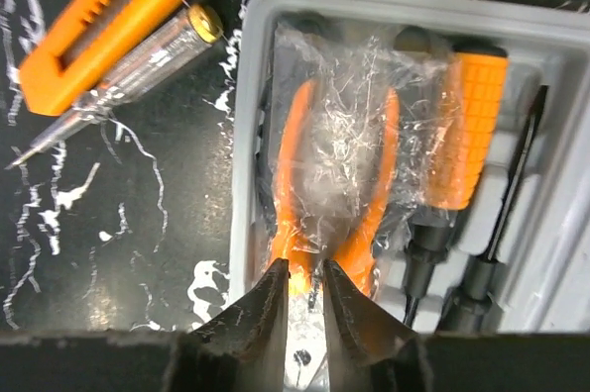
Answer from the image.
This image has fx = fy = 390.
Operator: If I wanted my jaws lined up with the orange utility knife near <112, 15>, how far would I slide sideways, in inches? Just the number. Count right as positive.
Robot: -2.9
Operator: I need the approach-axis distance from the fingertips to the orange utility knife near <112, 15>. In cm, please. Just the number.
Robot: 7.4
